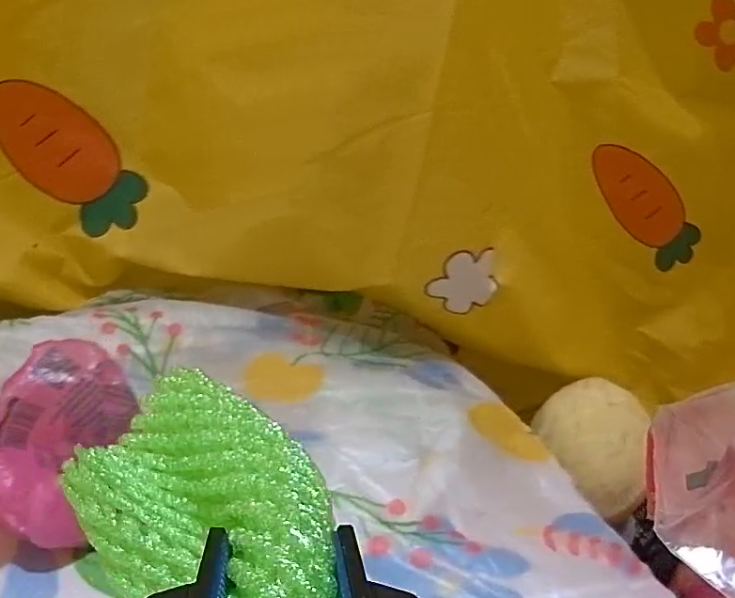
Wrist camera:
### What is the distance between the camera and the pink bag at column 45, row 437 in cm?
21.7 centimetres.

### how far away is the spot at column 128, row 230 from the pink bag at column 45, row 437
Report lengths in cm.
25.9 centimetres.

### how far past the spot at column 14, row 402 is the spot at column 128, row 230, depth-wise
Report lengths in cm.
24.0 centimetres.

### Depth of the cream plush ball at column 595, row 447 from the viewer in cm?
46.6 centimetres.

### The spot at column 699, row 298 and the spot at column 179, row 285: which one is nearer to the camera?
The spot at column 179, row 285.

### At what distance from the camera does the spot at column 120, row 118 appear in cm?
41.2 centimetres.

### What distance separates the cream plush ball at column 595, row 447 from the spot at column 341, row 401 in cm?
23.4 centimetres.

### I want to know how far the spot at column 68, row 369 is from the camera. Report lengths in cm.
21.6 centimetres.

